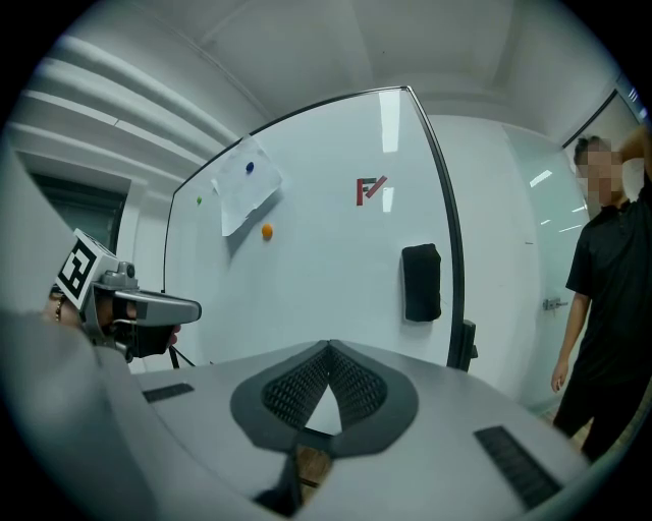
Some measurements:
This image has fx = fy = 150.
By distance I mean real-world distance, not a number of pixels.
The spot at pixel (404, 137) and the spot at pixel (417, 174) sit about 9.6 centimetres from each other.
The range from the camera to the spot at pixel (404, 137) is 24.8 centimetres.
Between the spot at pixel (416, 317) and the spot at pixel (307, 353), the object deeper in the scene is the spot at pixel (416, 317).
Of the spot at pixel (324, 384) and the spot at pixel (470, 238), the one farther from the camera is the spot at pixel (470, 238).
In this photo, of the spot at pixel (417, 174) and the spot at pixel (329, 166), the one closer to the camera is the spot at pixel (417, 174).
